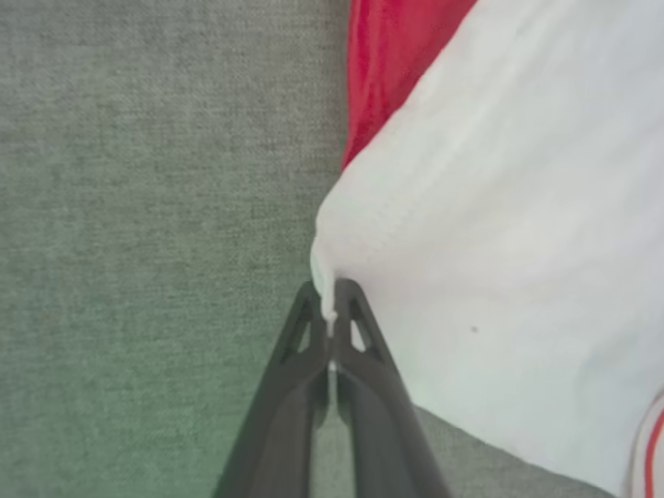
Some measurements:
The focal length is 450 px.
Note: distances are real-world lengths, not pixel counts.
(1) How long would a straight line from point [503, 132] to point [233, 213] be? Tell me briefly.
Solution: 69 millimeters or so.
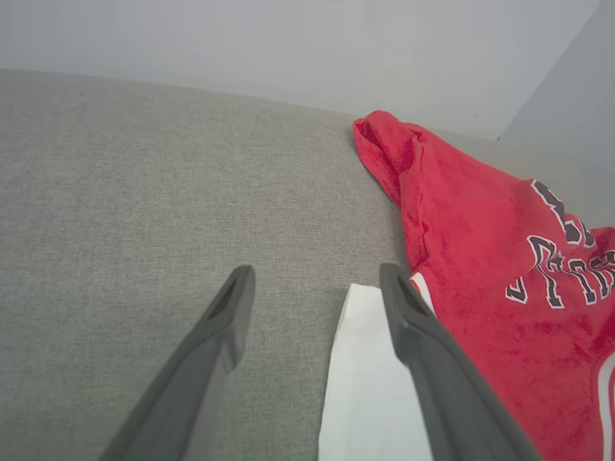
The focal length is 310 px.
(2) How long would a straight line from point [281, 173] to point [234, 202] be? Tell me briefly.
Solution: 57 millimeters or so.
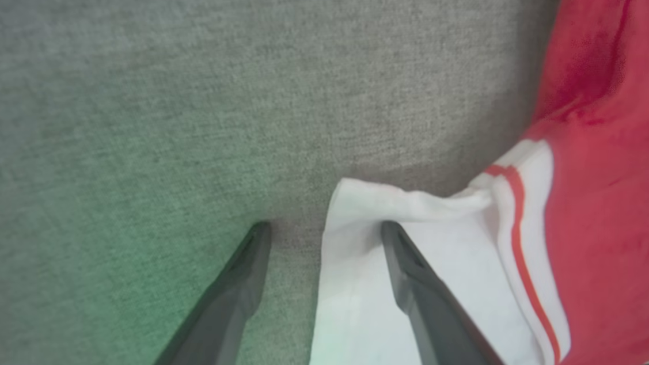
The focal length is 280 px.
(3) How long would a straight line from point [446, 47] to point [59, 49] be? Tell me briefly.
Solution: 99 millimeters or so.
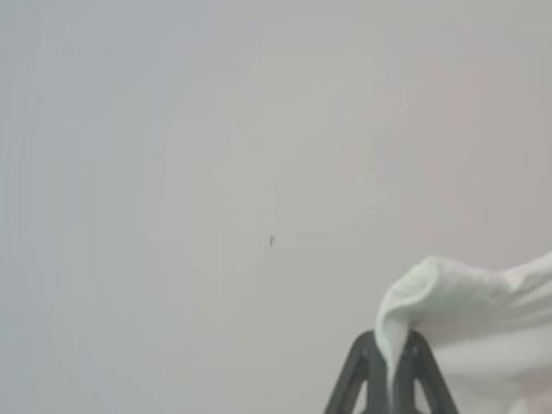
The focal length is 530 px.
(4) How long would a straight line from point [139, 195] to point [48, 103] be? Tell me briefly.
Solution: 88 millimeters or so.
